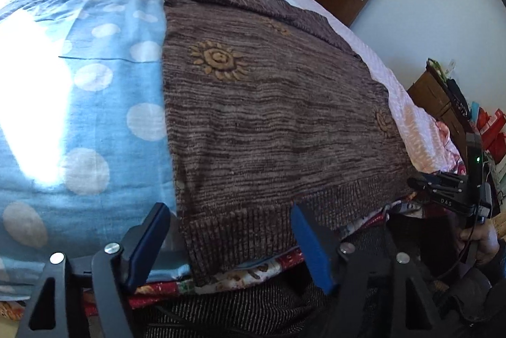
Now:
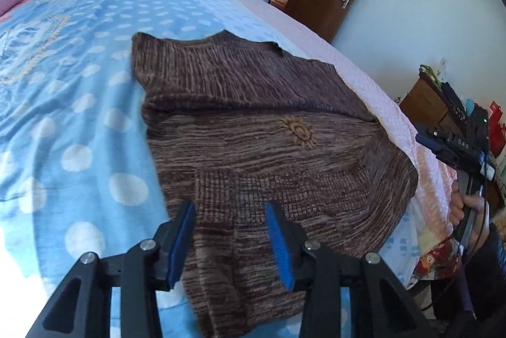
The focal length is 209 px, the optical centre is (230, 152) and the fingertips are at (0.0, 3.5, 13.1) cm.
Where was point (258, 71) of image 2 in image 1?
out of view
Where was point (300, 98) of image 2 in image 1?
[281, 14]
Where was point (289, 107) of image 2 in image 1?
[271, 14]
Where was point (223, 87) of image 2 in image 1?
out of view
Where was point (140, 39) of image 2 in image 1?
out of view
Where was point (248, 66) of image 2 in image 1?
out of view
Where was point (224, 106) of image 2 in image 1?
[219, 2]
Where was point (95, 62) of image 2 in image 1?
out of view
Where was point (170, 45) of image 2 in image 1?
out of view
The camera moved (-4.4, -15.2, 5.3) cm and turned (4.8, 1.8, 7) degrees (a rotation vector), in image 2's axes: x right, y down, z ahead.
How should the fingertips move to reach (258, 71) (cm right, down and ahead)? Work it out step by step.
In image 1: out of view, so can't triangulate
Depth by eye ≈ 29.8 cm
Right of the camera ≈ 4.3 cm
Down from the camera ≈ -12.3 cm
From the fingertips = (right, down, depth) - fingertips = (4.3, -12.3, 29.8) - (0.0, 3.5, 13.1) = (4.3, -15.8, 16.7) cm
Between the fingers? no
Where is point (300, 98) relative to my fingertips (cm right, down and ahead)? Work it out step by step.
In image 1: (281, 14)
Lens distortion: too large to triangulate
Depth by eye ≈ 27.2 cm
Right of the camera ≈ 9.8 cm
Down from the camera ≈ -7.5 cm
From the fingertips = (right, down, depth) - fingertips = (9.8, -7.5, 27.2) - (0.0, 3.5, 13.1) = (9.8, -11.0, 14.1) cm
Between the fingers? no
